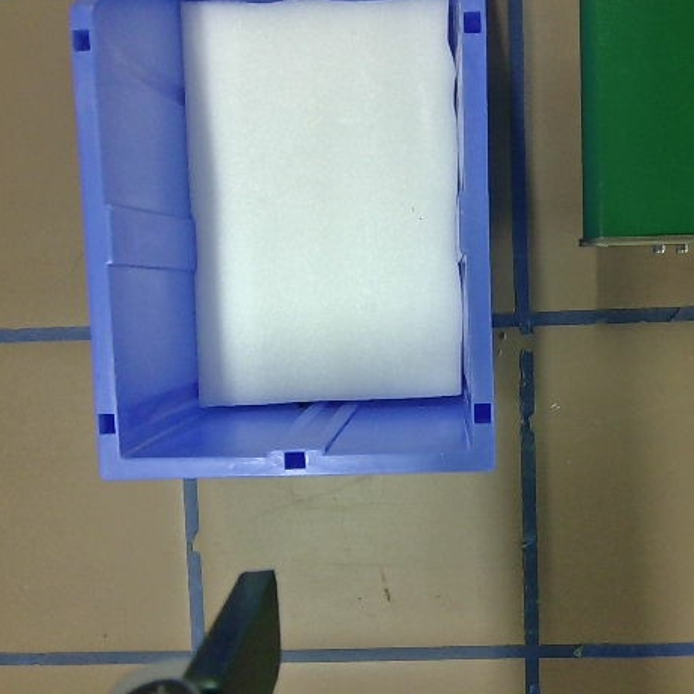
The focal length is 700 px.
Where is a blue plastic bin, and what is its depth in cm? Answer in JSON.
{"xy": [154, 431], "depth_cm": 39.0}
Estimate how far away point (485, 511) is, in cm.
49.0
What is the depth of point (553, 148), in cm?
46.9
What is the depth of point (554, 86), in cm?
46.6
